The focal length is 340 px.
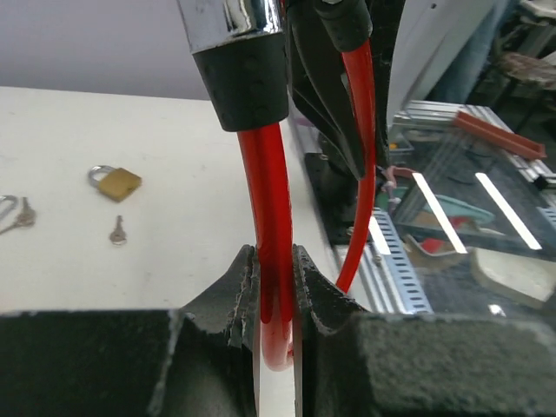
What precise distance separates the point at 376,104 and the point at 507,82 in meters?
2.113

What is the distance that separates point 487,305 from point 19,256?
24.02 inches

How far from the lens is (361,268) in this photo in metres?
0.479

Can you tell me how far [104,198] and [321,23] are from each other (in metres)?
0.414

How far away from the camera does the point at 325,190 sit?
21.17 inches

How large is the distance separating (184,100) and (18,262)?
0.410 meters

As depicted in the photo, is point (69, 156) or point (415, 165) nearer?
point (69, 156)

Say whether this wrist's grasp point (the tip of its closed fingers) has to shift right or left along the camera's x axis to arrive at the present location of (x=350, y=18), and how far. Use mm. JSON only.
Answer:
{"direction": "right", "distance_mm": 28}

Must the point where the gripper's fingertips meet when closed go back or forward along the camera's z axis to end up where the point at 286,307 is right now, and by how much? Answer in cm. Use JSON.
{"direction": "back", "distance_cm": 2.3}

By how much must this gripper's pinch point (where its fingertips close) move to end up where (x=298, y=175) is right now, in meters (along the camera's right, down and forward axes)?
(0.034, -0.081, 0.433)

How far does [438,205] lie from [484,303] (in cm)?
18.8

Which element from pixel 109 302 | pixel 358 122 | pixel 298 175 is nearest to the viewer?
pixel 358 122

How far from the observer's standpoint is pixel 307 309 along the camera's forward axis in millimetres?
82

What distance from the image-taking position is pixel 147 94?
702 mm

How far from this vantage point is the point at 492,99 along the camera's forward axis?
7.114 ft

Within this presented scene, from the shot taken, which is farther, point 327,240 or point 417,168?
point 417,168

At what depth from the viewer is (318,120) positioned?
0.809 ft

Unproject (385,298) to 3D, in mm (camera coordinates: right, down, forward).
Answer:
(142, 115, 452)

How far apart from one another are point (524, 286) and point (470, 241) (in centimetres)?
9.8

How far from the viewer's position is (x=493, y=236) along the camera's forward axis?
22.60 inches

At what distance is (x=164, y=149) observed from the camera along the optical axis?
1.848 ft

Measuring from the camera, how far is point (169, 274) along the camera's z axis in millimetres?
417

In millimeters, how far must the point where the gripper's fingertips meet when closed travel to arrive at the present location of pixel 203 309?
73

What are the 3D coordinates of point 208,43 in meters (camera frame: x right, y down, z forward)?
(-0.016, -0.040, 0.079)

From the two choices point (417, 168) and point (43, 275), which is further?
point (417, 168)

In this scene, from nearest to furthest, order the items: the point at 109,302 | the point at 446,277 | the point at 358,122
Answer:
the point at 358,122, the point at 109,302, the point at 446,277

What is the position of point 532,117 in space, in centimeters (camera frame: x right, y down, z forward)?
(193.2, -71.8, 256.5)
